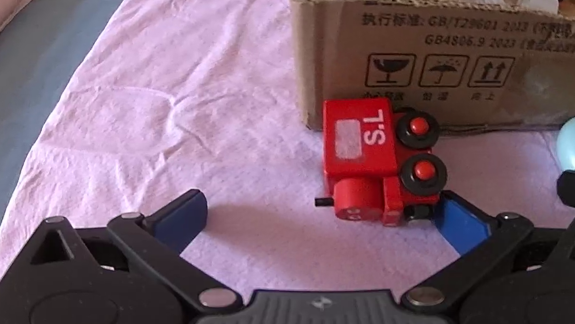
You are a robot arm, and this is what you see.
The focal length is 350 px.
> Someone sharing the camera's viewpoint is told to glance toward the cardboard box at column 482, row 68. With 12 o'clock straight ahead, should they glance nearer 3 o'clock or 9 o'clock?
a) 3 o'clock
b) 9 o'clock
a
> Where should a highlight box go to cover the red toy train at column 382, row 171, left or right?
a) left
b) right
b
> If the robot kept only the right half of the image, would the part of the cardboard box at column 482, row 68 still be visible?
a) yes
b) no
a
